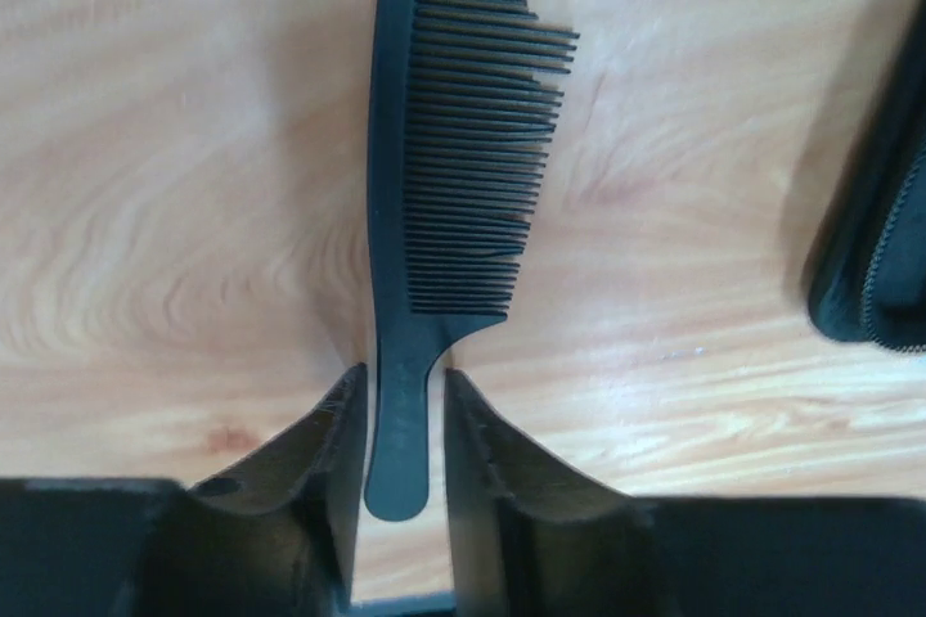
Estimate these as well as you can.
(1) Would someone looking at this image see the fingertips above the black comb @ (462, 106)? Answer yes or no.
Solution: No.
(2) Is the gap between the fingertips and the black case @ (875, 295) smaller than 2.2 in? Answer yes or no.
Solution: no
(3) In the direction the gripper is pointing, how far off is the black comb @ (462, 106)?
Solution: 1.7 cm in the pointing direction.
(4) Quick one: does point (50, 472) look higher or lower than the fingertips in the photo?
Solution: In the photo, point (50, 472) appears lower than the fingertips.
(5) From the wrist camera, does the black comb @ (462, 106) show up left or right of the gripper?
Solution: Right, I think.
